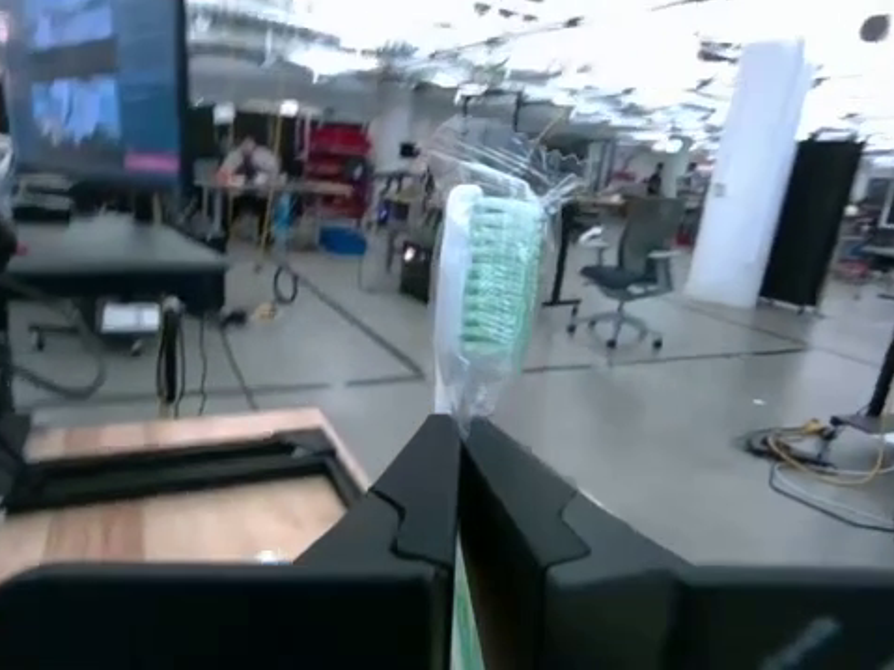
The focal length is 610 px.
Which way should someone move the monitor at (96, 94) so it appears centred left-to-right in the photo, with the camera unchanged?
right
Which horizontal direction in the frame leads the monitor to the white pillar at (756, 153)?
right
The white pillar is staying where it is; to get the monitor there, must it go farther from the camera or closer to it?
farther
